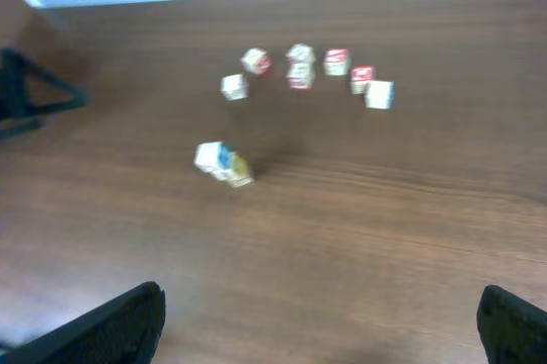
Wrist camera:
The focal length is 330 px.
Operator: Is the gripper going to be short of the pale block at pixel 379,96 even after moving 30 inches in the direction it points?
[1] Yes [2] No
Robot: 2
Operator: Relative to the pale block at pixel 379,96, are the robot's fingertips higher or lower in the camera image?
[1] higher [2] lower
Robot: 2
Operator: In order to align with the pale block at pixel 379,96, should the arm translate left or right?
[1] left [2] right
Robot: 2
